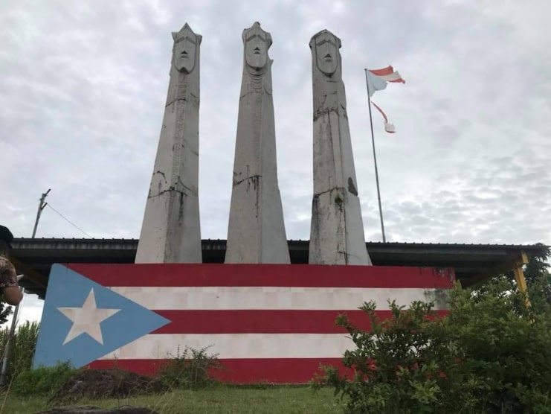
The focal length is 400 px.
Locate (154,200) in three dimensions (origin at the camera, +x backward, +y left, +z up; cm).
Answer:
(-1376, 414, 22)

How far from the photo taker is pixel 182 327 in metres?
9.62

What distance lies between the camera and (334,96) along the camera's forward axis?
1518 cm

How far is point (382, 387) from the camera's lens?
416cm

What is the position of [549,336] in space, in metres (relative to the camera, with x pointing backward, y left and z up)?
(-4.47, -3.03, -1.43)

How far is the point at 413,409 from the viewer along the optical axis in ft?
13.5

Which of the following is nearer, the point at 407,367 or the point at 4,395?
the point at 407,367

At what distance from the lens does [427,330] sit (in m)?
4.43

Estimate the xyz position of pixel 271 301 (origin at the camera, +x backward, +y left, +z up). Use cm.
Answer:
(-993, 9, -233)

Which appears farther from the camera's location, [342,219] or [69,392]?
[342,219]

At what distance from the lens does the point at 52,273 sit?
33.6 feet

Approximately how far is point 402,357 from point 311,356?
17.9ft

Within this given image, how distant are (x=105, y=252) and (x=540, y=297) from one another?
13.2 meters

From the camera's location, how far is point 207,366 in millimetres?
8961

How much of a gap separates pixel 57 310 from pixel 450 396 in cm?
907

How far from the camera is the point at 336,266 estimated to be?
410 inches

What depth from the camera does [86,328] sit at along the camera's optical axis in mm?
9656

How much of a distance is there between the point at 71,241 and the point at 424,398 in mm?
12884

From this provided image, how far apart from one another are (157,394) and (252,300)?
10.6ft

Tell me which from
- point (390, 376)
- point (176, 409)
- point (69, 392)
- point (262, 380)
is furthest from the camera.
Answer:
point (262, 380)

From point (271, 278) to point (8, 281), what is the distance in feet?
21.8

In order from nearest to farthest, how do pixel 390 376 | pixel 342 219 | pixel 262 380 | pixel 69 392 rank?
pixel 390 376
pixel 69 392
pixel 262 380
pixel 342 219
